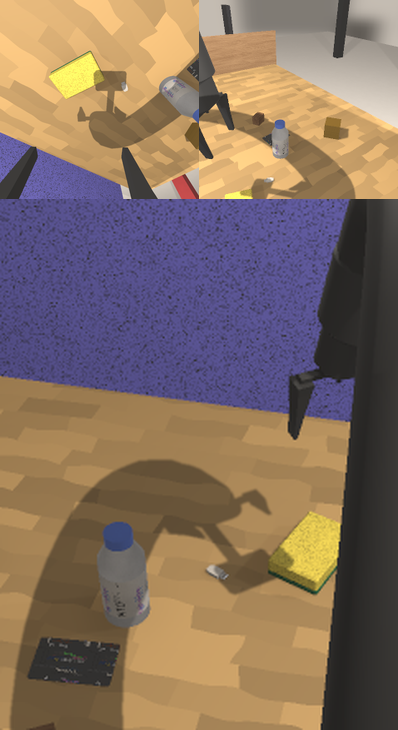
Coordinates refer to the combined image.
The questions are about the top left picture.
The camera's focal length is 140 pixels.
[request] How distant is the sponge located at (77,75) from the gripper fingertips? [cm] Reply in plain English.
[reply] The distance separating the sponge located at (77,75) from the fingertips is 18.0 centimetres.
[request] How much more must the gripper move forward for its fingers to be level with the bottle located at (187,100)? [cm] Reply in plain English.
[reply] In the gripper's forward direction, the gap from the tips to the bottle located at (187,100) measures 13.7 centimetres.
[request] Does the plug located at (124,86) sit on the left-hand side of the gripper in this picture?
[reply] No.
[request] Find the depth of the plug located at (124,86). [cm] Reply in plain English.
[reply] Relative to the camera, the plug located at (124,86) sits at a depth of 31.5 centimetres.
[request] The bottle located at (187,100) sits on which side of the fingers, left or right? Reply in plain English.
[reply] In this image, the bottle located at (187,100) sits on the gripper's right.
